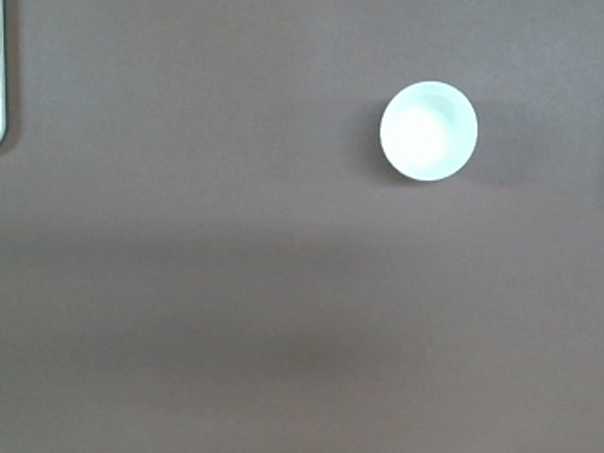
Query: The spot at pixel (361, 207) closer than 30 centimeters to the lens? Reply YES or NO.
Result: NO.
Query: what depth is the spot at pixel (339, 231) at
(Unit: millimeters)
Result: 631 millimeters.
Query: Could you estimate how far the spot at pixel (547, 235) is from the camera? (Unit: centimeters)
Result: 59.8 centimeters.
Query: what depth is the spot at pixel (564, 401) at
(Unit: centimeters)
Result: 61.2 centimeters.
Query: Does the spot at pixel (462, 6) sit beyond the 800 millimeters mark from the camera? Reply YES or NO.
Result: NO.
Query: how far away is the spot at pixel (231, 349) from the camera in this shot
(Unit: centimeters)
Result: 66.2 centimeters.
